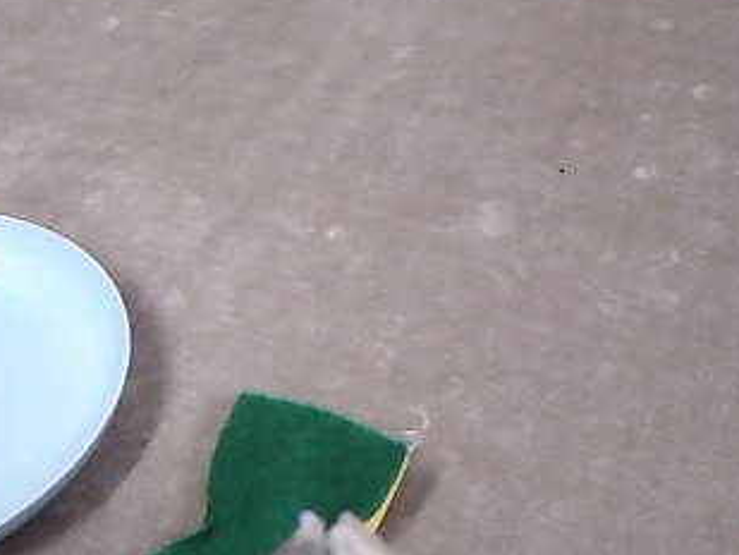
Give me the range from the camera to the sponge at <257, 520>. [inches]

13.9 inches.

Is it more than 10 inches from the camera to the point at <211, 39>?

Yes.

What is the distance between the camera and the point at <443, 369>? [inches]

17.7 inches.

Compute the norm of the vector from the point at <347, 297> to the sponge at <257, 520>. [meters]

0.148 meters.

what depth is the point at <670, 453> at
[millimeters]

416 millimeters.

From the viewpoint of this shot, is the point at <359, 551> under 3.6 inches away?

No.

